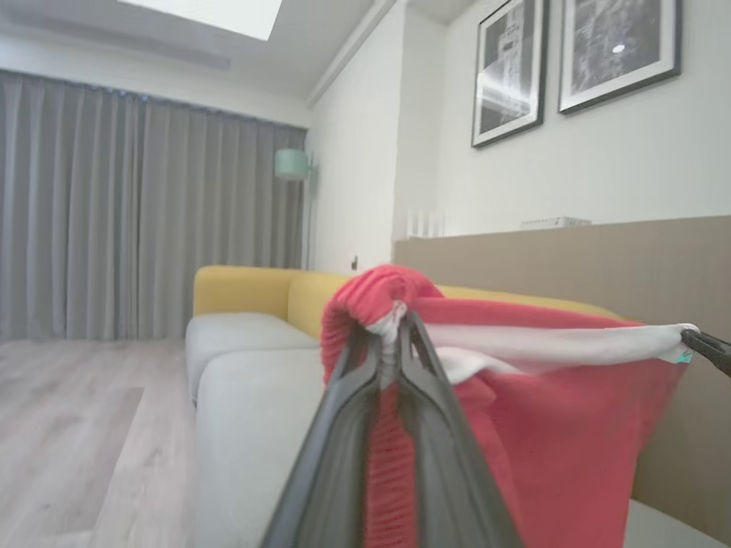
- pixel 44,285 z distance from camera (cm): 303
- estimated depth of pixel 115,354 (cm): 270
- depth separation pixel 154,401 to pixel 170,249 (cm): 151
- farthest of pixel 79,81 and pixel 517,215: pixel 79,81
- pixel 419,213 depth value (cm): 206
